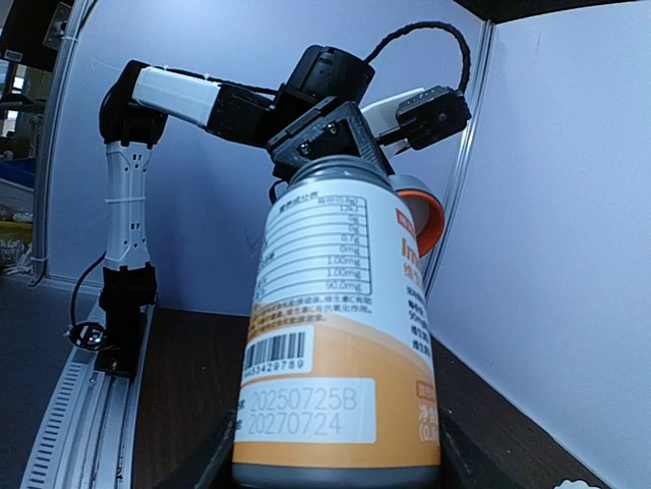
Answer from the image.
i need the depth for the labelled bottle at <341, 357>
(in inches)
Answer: ~2.7 inches
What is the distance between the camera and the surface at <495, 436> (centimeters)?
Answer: ~50.4 centimeters
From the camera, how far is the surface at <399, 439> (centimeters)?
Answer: ~6.0 centimeters
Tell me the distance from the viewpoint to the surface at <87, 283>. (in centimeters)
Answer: ~64.1 centimeters
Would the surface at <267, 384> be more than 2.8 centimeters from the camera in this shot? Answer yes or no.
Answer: Yes
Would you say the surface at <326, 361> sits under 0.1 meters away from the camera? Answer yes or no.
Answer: Yes
